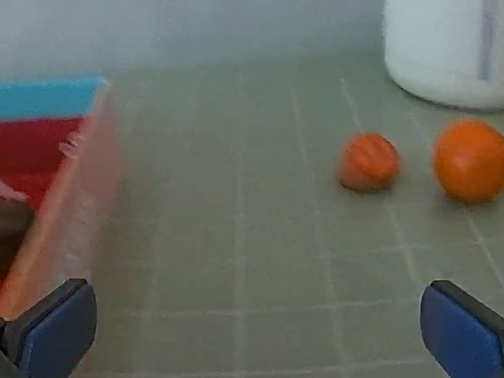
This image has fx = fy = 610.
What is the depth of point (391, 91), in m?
0.419
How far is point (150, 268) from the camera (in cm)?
26.4
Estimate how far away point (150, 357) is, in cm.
21.6
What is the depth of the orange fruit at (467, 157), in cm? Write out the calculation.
True span ≈ 4.1 cm
Edge pixels: (442, 132), (501, 191)
Apparent span = √((501 − 442)² + (191 − 132)²) = 83 px
Distance from the camera = focal length × true span / apparent span = 610 × 4.1 / 83 = 30.1 cm
